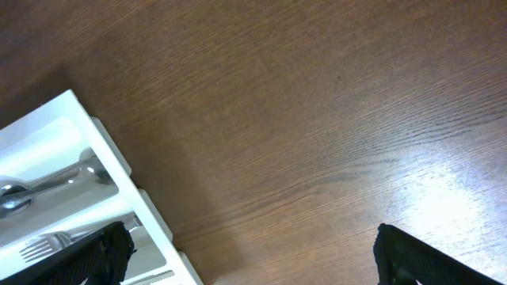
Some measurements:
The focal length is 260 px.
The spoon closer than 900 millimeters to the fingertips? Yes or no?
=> yes
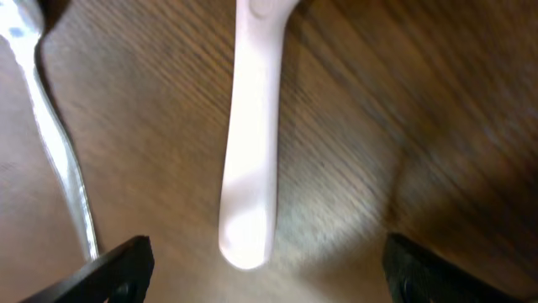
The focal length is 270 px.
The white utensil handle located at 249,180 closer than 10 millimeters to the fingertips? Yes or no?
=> no
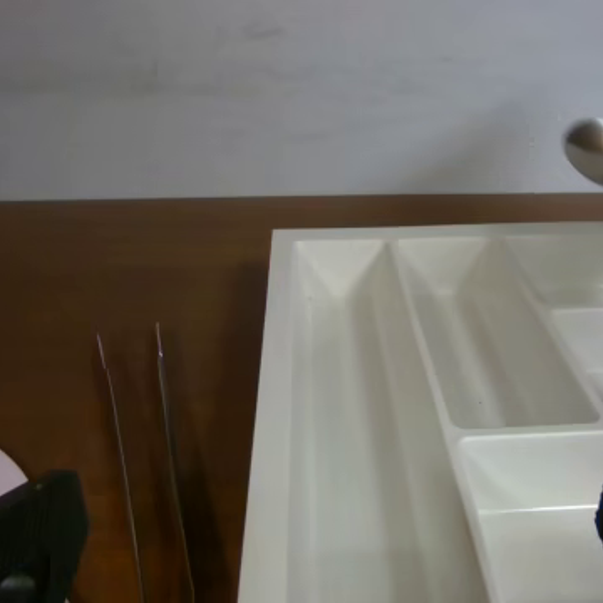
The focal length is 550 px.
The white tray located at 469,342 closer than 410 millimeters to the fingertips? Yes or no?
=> yes
